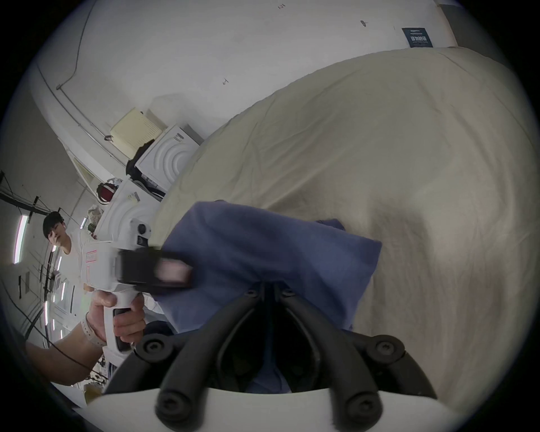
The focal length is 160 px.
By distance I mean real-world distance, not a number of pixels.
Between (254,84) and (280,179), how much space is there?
1046 mm

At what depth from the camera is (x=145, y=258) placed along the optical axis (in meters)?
0.122

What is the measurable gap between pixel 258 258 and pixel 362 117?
231mm

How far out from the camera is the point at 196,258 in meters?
0.129

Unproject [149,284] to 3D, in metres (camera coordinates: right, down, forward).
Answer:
(-0.114, 0.064, 0.113)

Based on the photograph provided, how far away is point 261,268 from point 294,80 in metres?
1.095

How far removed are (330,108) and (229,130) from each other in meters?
0.599

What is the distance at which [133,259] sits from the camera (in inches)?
4.71

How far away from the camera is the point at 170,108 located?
1.098 meters

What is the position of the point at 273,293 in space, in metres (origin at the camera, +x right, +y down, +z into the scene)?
(0.002, 0.048, 0.091)

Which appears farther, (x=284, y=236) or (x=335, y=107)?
(x=335, y=107)

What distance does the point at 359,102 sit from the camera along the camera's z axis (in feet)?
0.642

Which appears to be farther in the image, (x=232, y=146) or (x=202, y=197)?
(x=232, y=146)

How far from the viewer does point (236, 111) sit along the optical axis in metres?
1.058

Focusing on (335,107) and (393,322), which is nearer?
(393,322)

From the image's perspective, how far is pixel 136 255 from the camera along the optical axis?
122mm

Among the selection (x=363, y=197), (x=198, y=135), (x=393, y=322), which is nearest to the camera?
(x=393, y=322)

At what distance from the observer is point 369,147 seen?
0.476 feet

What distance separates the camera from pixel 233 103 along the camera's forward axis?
3.257 feet

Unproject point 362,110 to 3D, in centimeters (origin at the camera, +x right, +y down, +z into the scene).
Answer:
(14.1, -16.0, 18.1)

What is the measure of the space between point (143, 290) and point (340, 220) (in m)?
0.199

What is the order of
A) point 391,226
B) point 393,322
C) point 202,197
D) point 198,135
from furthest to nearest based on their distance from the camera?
point 198,135 > point 202,197 > point 391,226 > point 393,322

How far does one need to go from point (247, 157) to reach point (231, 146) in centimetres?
19.2
